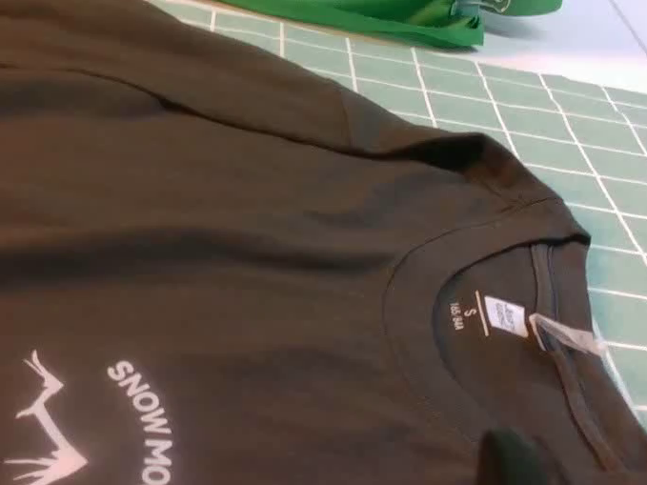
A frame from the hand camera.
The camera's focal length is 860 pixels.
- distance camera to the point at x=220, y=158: 450 millimeters
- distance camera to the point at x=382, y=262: 406 millimeters
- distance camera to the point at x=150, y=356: 323 millimeters
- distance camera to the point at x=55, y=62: 488 millimeters
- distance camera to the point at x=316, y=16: 646 millimeters
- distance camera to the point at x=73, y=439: 285 millimeters
